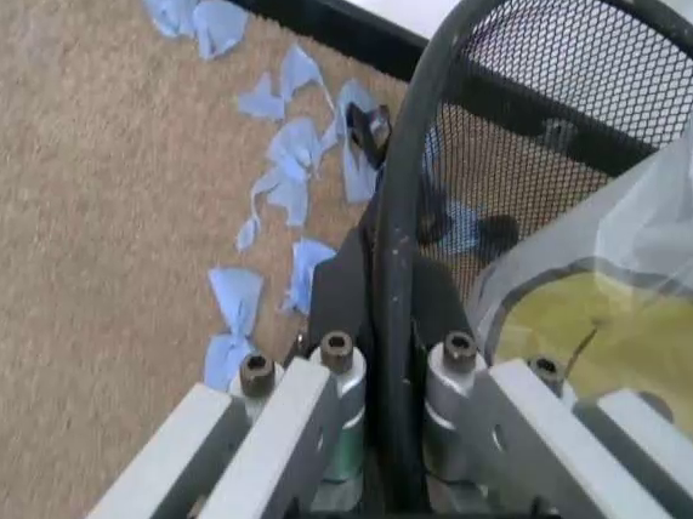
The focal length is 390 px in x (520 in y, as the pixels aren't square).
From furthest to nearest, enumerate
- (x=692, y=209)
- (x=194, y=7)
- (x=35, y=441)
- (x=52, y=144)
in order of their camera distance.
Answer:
(x=194, y=7), (x=52, y=144), (x=35, y=441), (x=692, y=209)

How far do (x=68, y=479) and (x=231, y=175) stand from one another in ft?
0.749

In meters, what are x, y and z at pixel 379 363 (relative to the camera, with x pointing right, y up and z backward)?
(0.008, -0.019, -0.096)

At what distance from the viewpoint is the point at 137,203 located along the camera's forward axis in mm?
355

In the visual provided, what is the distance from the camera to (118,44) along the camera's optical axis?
383 millimetres

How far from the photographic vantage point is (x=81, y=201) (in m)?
0.344

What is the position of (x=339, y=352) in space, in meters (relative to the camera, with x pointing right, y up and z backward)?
(-0.002, -0.015, -0.087)

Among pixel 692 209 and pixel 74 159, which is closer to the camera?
pixel 692 209

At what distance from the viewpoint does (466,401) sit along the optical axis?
0.083 metres

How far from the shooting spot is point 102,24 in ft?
1.261

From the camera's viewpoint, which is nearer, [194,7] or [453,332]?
[453,332]

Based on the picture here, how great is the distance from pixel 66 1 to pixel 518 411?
486mm

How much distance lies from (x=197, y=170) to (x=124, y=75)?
0.336ft

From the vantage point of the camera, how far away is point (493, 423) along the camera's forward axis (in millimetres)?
75

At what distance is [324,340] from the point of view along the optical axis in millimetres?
89

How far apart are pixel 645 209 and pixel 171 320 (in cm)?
33.1

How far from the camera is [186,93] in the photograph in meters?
0.388

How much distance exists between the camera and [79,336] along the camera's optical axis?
0.320 meters

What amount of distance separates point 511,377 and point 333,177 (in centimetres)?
34.1

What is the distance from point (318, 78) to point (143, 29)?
0.180 m

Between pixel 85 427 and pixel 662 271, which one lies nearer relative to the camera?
pixel 662 271

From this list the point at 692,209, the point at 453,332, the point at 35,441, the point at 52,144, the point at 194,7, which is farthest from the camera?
the point at 194,7

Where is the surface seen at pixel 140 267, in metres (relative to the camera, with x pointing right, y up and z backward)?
(-0.181, -0.005, -0.343)
